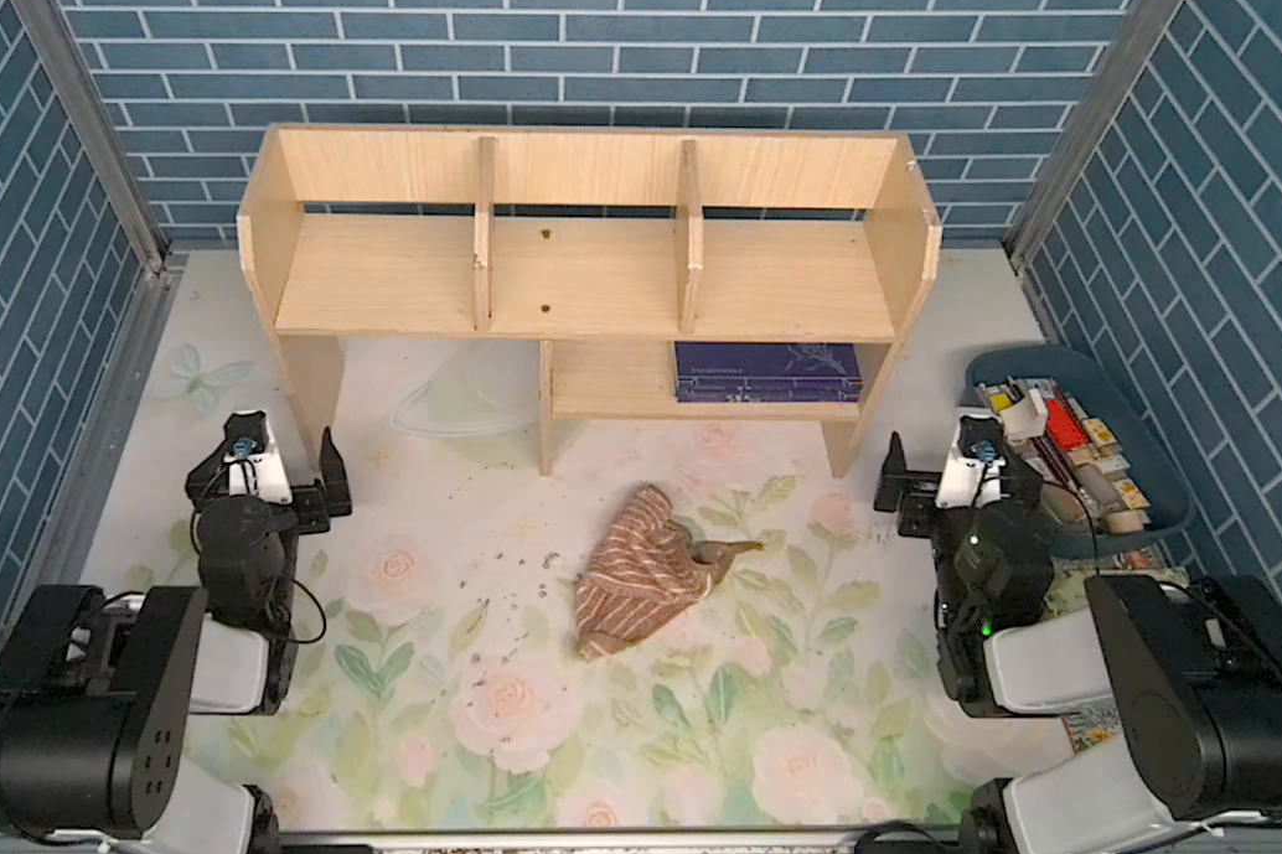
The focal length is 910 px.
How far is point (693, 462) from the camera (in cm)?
101.2
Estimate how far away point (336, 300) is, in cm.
83.4
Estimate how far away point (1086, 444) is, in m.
1.012
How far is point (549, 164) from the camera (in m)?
0.846
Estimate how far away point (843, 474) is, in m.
1.011
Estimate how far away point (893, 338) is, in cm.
82.5
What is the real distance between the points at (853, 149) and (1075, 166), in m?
0.510
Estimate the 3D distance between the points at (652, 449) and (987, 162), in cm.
57.7
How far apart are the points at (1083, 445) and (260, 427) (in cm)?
87.0
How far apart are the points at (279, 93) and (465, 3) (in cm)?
25.9
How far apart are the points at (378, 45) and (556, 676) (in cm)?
70.4
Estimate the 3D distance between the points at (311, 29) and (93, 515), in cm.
58.3
